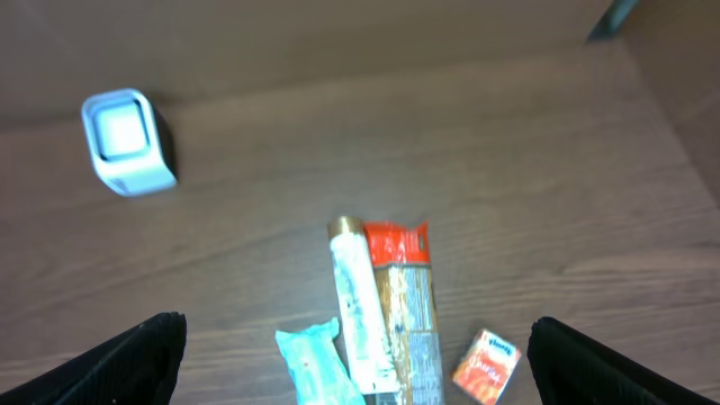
how far left-right is the small orange packet relative to the hand
Round it. Answer in a sentence. -> It's 14 cm right.
Please estimate the fingertips' distance from the gold cap. Round it. Tell me briefly. -> About 38 cm from the gold cap.
If the end effector travels 12 cm straight along where it's pointed, does it stop short of the small orange packet? -> Yep.
Along the gripper's own up/down axis, how far is the small orange packet from the gripper's pointing line? Round it. Tell me briefly. -> About 29 cm down.
